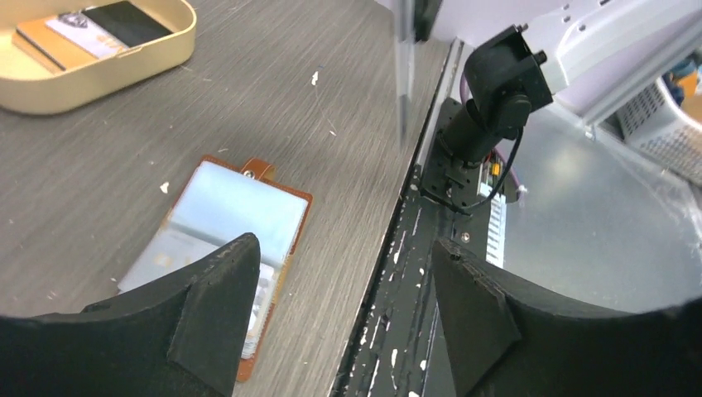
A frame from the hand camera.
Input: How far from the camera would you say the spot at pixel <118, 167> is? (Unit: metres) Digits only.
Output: 0.288
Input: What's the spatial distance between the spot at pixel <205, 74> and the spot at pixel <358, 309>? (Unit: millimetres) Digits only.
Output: 288
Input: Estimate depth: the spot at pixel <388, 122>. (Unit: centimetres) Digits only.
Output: 45.0
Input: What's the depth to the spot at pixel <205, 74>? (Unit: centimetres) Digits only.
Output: 37.9
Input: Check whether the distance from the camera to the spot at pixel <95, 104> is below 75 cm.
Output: yep
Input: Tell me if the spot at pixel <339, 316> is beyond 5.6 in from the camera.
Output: yep
